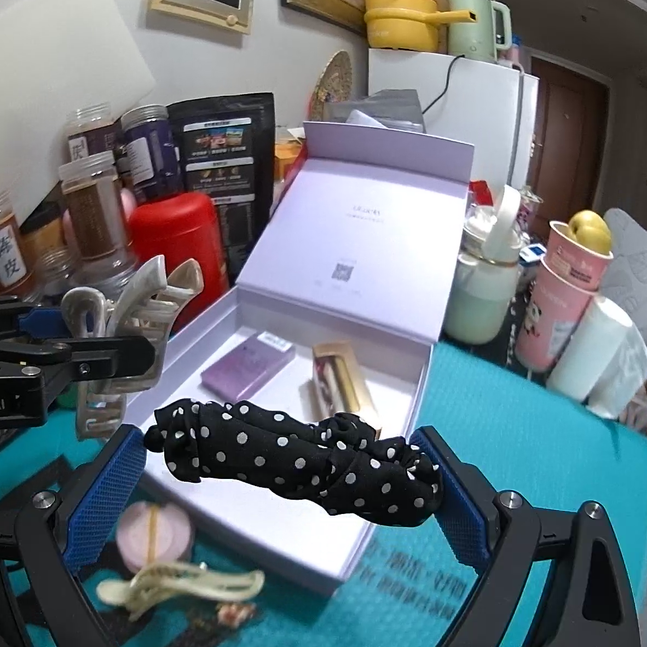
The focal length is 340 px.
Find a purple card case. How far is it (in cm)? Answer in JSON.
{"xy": [249, 364], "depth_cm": 33.1}
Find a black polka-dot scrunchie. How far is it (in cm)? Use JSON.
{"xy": [296, 461], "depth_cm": 9.5}
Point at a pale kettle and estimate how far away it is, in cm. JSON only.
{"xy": [482, 285], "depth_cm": 32.0}
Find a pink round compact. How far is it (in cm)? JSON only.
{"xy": [156, 532], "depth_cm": 18.3}
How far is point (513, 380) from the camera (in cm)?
30.8
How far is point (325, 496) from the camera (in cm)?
9.2
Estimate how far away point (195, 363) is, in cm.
34.5
